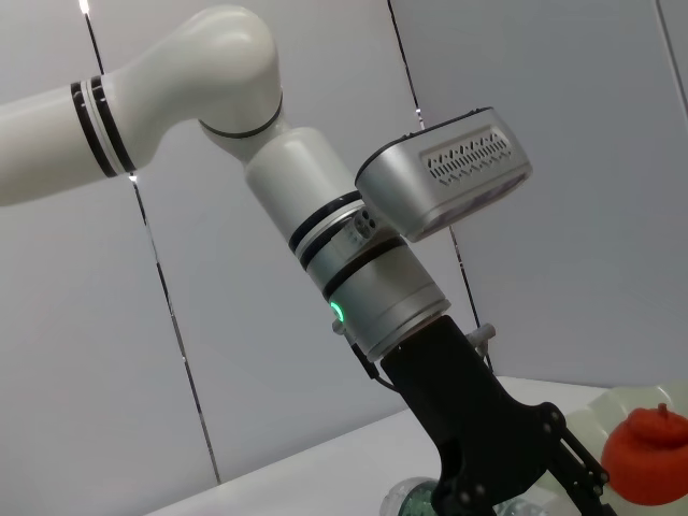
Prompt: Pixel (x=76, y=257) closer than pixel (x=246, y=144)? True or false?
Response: False.

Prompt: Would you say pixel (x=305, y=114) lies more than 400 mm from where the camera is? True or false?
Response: True.

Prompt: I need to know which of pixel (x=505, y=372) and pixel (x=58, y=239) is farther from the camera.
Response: Pixel (x=505, y=372).

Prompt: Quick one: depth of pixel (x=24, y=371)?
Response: ~766 mm.

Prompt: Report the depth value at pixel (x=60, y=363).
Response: ~780 mm.

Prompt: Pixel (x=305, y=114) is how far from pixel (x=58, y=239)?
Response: ~353 mm.

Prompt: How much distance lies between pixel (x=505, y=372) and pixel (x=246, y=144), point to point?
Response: ~640 mm.

